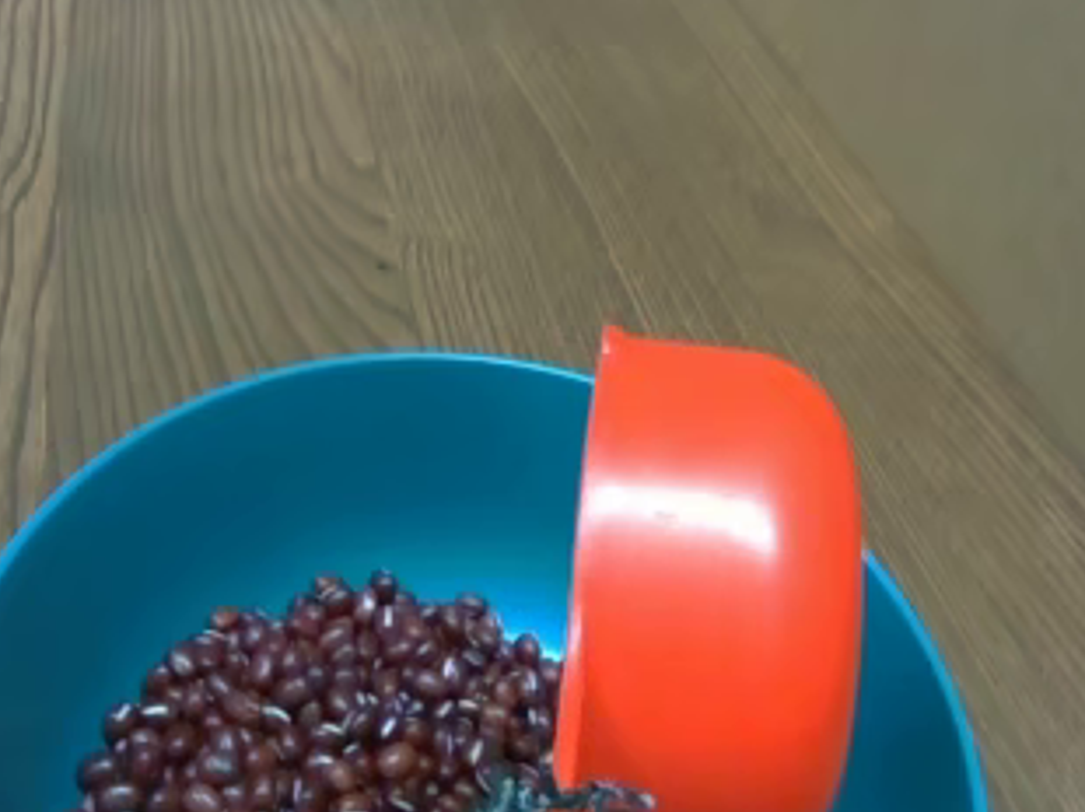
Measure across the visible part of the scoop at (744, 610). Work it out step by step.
Physical size: about 3.2 cm
Edges: (572, 593), (858, 622)
Apparent size = sqrt((858 - 572)^2 + (622 - 593)^2) = 287 px
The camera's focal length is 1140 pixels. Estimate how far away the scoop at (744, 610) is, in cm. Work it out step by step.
Depth = focal length * physical size / apparent size = 1140 * 3.2 / 287 = 12.7 cm
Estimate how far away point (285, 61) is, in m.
0.521
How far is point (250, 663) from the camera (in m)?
0.229
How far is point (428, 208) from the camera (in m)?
0.463
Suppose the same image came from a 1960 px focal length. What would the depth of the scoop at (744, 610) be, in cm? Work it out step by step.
Depth = focal length * physical size / apparent size = 1960 * 3.2 / 287 = 21.9 cm
